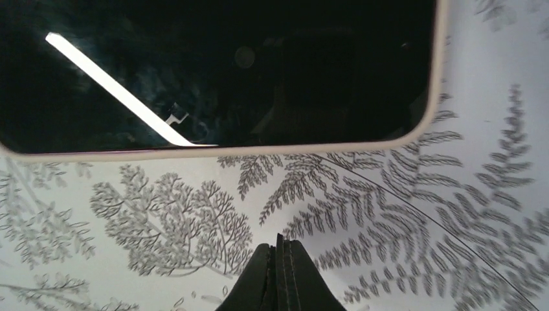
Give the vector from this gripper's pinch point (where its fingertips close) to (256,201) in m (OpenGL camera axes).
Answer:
(-0.010, 0.017, -0.013)

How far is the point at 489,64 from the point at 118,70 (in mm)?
121

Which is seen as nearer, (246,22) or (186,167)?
(246,22)

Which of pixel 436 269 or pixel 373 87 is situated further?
pixel 436 269

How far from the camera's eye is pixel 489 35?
0.275 feet

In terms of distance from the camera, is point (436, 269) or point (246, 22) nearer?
point (246, 22)

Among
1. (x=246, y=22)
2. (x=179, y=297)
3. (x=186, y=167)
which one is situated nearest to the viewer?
(x=246, y=22)

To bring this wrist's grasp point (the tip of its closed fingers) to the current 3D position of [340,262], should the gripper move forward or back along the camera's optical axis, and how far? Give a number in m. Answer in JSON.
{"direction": "forward", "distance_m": 0.018}

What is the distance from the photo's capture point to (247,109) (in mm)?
94

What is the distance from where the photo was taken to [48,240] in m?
0.124

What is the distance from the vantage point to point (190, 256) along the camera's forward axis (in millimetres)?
119

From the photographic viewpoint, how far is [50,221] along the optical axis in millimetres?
121

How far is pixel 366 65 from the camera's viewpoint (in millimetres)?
87

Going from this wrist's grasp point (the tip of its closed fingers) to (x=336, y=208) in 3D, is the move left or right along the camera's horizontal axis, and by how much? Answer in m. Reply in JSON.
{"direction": "right", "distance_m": 0.021}

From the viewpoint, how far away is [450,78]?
0.088 m

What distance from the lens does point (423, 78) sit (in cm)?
8.7

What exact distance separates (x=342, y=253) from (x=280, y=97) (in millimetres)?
66

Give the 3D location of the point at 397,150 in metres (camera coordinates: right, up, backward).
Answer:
(0.043, 0.003, -0.097)

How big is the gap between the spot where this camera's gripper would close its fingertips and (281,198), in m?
0.022

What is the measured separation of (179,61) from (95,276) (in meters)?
0.107

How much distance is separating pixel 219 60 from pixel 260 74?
14 mm

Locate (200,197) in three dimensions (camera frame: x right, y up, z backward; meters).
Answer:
(-0.030, -0.015, -0.110)

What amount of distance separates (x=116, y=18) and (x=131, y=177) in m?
0.057

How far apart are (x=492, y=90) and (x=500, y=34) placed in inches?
0.65

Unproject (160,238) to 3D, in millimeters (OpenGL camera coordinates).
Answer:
(-49, -34, -118)

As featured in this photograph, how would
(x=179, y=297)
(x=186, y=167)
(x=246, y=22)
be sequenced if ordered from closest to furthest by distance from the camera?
(x=246, y=22)
(x=186, y=167)
(x=179, y=297)

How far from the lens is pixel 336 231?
0.109m
